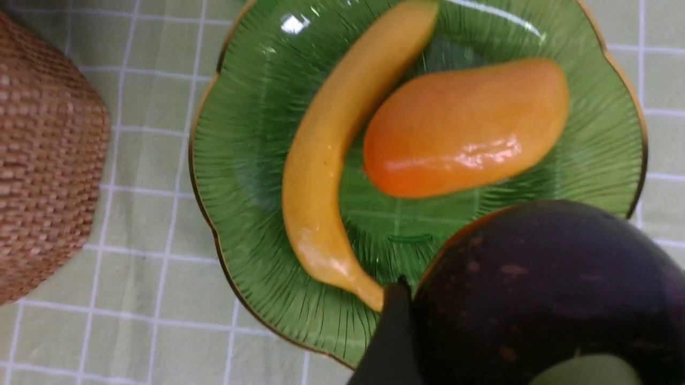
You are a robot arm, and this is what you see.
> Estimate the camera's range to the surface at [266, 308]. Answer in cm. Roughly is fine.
In camera coordinates, the surface at [266, 308] has a depth of 27 centimetres.
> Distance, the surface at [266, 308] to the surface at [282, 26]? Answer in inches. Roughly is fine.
A string stretched from the surface at [266, 308] to the surface at [282, 26] would measure 7 inches.
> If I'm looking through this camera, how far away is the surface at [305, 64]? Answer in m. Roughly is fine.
The surface at [305, 64] lies at roughly 0.31 metres from the camera.
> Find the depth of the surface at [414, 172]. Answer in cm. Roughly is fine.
The distance from the camera to the surface at [414, 172] is 26 centimetres.
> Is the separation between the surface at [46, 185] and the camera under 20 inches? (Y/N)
Y
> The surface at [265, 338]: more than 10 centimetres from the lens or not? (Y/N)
Y
